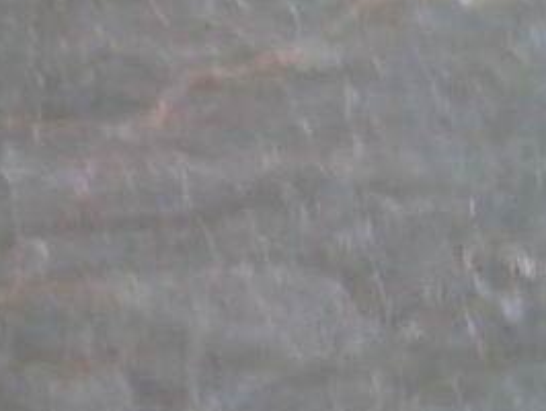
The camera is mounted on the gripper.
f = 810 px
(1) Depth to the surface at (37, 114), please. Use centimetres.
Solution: The camera is 32.7 centimetres from the surface at (37, 114).
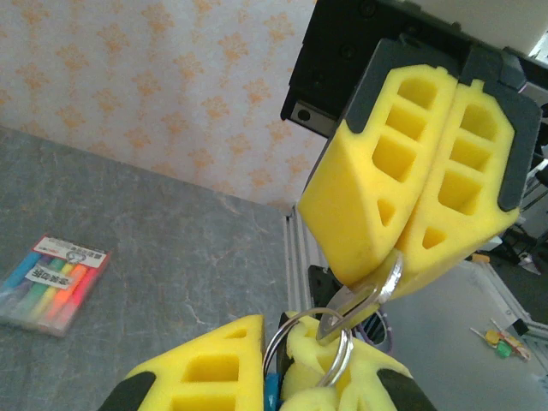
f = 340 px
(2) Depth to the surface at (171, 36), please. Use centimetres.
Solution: The camera is 62.4 centimetres from the surface at (171, 36).
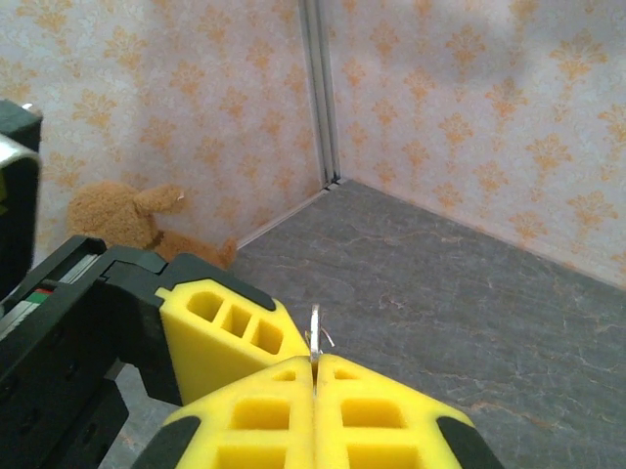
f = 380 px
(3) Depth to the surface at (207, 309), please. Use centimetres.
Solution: The camera is 13.4 centimetres from the surface at (207, 309).
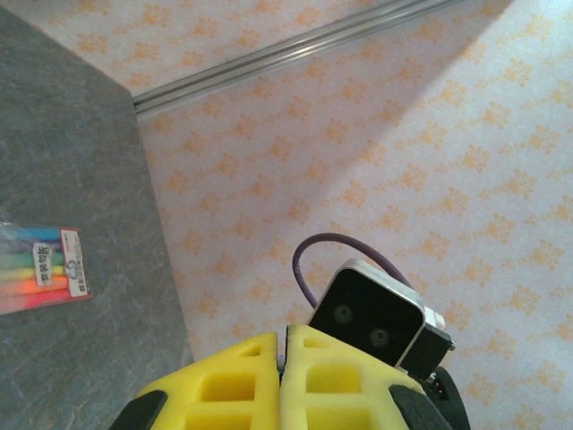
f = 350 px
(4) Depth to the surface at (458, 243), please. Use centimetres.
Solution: The camera is 69.6 centimetres from the surface at (458, 243).
